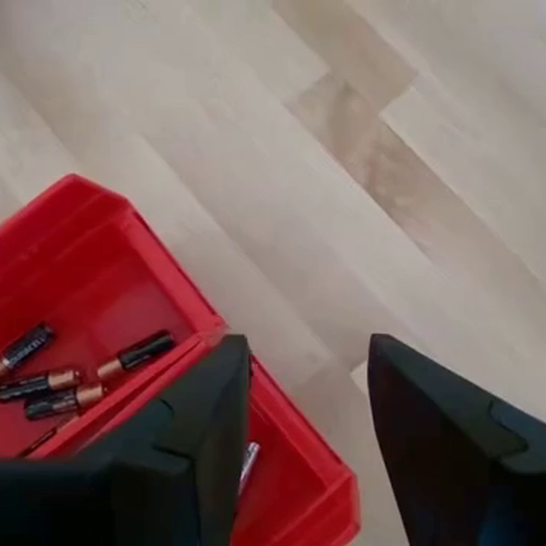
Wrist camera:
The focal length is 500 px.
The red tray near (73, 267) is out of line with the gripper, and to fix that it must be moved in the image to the right.
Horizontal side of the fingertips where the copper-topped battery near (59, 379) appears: left
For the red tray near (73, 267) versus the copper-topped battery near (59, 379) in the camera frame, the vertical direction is up.
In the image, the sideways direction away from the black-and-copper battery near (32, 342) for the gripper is right.
